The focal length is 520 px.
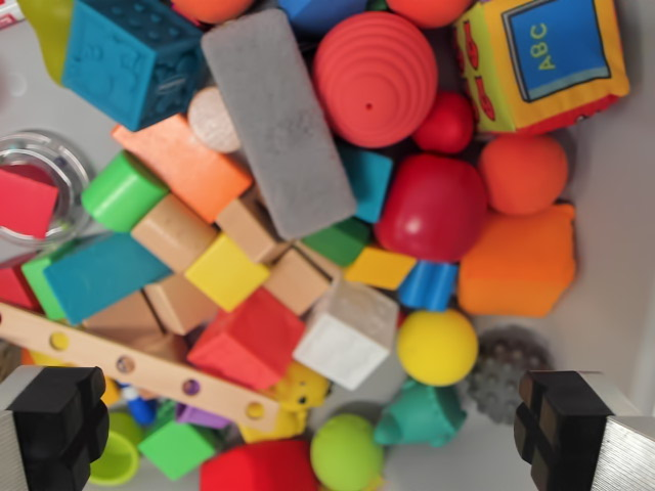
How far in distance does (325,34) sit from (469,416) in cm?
33.5

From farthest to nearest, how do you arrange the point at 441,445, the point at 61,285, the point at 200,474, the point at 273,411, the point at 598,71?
the point at 441,445
the point at 200,474
the point at 273,411
the point at 61,285
the point at 598,71

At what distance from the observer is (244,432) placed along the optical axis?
41.9cm

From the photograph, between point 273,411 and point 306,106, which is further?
point 273,411

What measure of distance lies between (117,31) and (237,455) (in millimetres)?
315

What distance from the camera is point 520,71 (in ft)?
0.98

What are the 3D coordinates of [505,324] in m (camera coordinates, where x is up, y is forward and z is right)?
(-0.065, 0.434, 0.142)

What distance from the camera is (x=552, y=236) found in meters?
0.37

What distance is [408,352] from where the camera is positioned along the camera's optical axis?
393 mm

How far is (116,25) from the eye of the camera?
0.28 m

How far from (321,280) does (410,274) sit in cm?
6.8

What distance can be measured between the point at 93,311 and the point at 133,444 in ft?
0.42

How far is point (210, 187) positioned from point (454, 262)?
18.6 cm

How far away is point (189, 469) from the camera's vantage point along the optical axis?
17.01 inches

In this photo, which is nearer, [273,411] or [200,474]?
[273,411]

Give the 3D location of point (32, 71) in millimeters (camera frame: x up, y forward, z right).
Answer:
(122, 361, -210)

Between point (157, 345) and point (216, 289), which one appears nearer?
point (216, 289)

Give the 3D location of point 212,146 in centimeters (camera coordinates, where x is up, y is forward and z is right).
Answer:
(6.6, 34.0, -8.0)

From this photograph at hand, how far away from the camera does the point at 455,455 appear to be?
1.545ft

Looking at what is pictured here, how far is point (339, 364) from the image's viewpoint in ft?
1.25

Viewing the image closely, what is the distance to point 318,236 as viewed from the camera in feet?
1.20

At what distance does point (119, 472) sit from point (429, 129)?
14.68 inches

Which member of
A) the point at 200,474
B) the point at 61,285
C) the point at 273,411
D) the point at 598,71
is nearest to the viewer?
the point at 598,71
